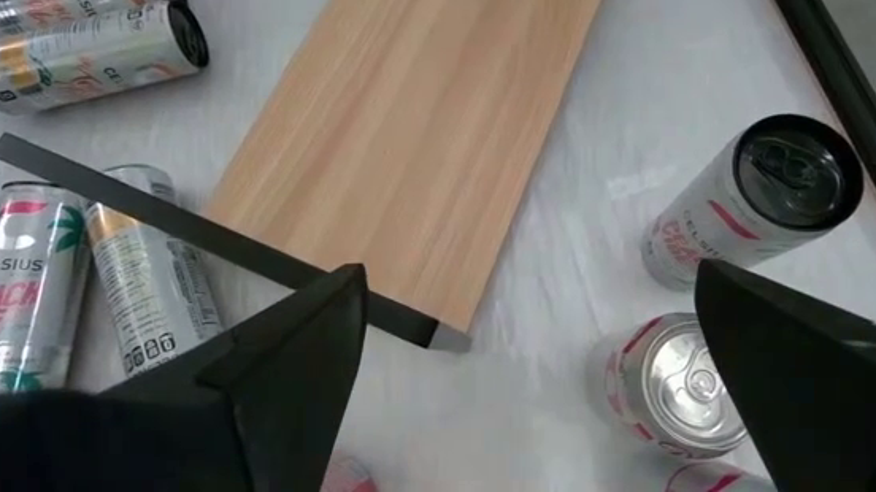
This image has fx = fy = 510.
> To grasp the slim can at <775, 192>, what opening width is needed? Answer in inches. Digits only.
2
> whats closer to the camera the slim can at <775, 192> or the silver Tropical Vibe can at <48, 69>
slim can
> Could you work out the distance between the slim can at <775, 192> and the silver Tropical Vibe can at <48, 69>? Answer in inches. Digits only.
20
